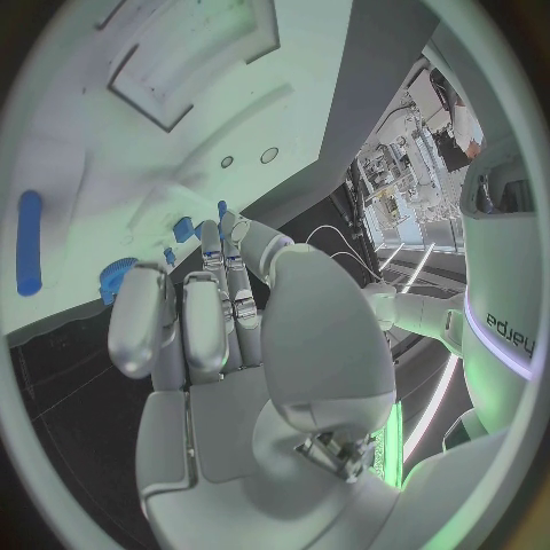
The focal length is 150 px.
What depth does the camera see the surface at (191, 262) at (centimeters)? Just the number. 37.0
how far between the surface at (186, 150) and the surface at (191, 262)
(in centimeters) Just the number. 31.5
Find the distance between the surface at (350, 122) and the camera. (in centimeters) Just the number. 16.8
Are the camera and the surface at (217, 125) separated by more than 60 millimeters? Yes
